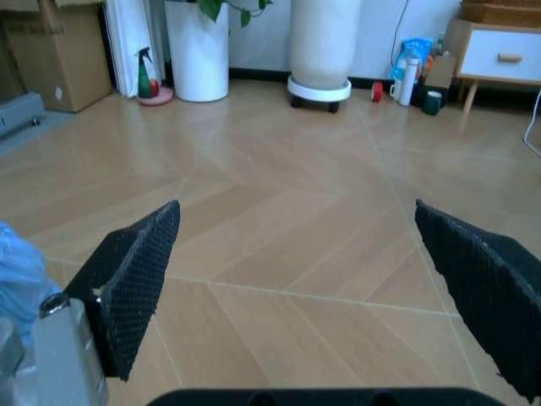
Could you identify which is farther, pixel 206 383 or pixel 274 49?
pixel 274 49

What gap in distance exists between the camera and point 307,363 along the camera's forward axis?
57.6 cm

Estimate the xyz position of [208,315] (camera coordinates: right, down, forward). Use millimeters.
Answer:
(-141, 197, 645)

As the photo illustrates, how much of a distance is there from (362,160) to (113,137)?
1.177 meters

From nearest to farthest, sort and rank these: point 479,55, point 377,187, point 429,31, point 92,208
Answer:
point 92,208, point 377,187, point 479,55, point 429,31

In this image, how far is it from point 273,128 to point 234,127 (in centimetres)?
20.7

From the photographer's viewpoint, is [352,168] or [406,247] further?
[352,168]

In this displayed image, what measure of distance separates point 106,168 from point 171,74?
3.696 feet

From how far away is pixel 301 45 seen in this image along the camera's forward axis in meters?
1.539

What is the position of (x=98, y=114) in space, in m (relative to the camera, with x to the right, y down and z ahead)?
(-0.943, -0.376, 1.505)

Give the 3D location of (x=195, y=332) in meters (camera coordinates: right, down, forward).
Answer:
(-0.163, 0.216, 0.613)

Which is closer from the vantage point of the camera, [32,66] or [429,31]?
[32,66]

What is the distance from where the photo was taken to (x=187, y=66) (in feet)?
5.311

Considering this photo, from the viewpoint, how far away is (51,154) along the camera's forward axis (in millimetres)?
1175

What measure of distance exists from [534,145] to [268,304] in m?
1.645

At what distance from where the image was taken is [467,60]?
1.620 meters

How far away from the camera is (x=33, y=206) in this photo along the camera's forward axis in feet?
2.996

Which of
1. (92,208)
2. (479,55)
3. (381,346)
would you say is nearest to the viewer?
(381,346)

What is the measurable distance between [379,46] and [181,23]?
4.441 ft

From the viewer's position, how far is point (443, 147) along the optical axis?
4.487 ft

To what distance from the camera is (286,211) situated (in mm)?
944

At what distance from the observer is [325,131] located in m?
1.460

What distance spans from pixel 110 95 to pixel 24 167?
0.769m
